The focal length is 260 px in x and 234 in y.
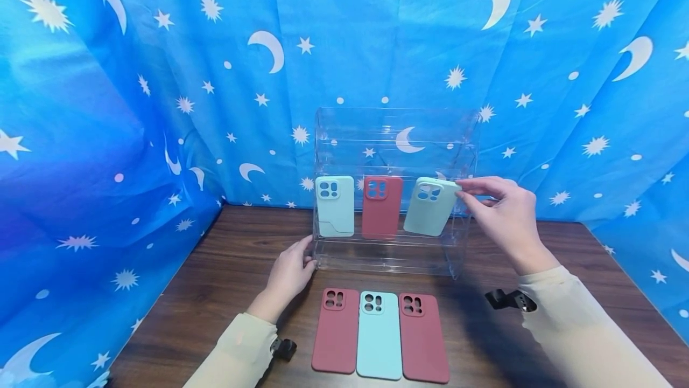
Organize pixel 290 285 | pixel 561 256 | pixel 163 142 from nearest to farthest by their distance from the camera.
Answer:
1. pixel 290 285
2. pixel 163 142
3. pixel 561 256

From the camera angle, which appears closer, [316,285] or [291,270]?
[291,270]

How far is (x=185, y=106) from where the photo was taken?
556mm

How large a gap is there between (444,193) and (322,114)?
0.300 m

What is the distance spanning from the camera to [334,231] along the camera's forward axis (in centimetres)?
56.1

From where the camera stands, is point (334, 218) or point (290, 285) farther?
point (334, 218)

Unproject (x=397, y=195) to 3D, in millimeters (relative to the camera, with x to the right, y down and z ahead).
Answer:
(113, 5, 512)

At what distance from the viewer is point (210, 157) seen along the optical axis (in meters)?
0.667

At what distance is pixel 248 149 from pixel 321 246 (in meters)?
0.321

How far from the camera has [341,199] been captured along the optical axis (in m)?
0.524

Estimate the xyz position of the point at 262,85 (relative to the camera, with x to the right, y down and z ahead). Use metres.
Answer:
(-0.157, -0.242, 0.522)

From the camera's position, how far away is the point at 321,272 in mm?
585

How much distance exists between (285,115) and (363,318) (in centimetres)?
48.7

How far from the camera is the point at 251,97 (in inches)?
21.23

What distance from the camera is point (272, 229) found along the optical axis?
71.0 cm

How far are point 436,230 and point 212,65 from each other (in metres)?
0.575

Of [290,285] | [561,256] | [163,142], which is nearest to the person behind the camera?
[290,285]

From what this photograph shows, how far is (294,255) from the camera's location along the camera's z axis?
0.491 meters

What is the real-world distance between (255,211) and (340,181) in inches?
15.28

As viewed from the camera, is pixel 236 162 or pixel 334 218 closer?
pixel 334 218

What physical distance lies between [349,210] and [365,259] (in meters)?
0.158

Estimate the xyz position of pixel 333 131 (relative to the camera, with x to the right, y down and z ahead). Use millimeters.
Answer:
(-16, -153, 576)

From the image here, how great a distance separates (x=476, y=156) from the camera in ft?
1.867
